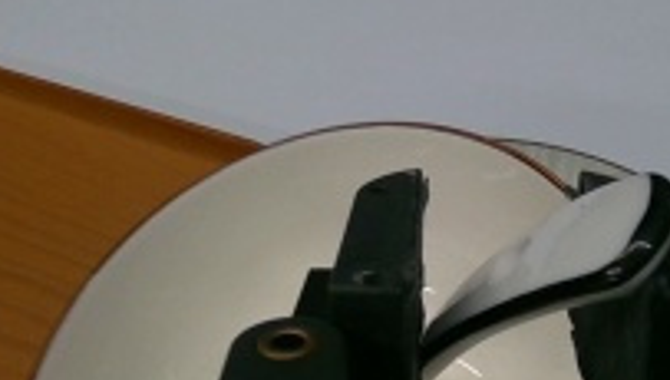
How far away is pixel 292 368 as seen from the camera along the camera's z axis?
0.219 feet

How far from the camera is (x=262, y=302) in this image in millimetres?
175

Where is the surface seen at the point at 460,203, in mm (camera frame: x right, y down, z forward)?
(29, 3, 161)

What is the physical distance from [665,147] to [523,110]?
54mm

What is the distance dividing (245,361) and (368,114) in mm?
225

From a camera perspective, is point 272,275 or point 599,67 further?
point 599,67

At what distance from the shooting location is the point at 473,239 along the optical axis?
0.523ft

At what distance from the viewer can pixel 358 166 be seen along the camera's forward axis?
0.559 ft

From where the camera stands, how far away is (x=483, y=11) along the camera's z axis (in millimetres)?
311

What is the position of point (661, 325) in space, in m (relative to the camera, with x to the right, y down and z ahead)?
(0.034, 0.014, 0.071)

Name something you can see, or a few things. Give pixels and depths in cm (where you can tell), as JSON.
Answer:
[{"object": "white spoon", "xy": [572, 252]}, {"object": "bowl", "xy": [229, 312], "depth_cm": 17.2}]

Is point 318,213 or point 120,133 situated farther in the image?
point 120,133

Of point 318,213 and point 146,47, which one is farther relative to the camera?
point 146,47

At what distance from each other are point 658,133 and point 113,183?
0.684ft

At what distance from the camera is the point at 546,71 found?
10.82 inches

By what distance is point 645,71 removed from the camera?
26.0 centimetres

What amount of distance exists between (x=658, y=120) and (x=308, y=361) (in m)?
0.21

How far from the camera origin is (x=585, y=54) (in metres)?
0.27
